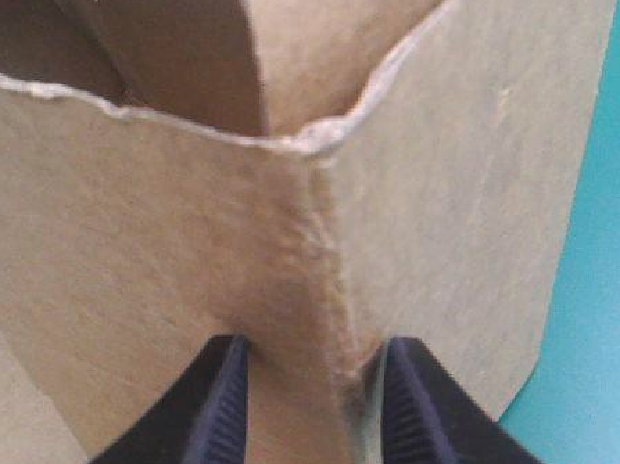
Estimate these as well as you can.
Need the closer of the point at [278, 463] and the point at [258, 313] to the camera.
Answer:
point at [258, 313]
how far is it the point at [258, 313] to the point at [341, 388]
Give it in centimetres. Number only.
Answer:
1.9
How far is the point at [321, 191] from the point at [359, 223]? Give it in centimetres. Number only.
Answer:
1.2
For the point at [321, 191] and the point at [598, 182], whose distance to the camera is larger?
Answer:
point at [598, 182]
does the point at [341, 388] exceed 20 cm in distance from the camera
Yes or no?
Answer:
no
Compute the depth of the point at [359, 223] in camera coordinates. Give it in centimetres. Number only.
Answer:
9.3
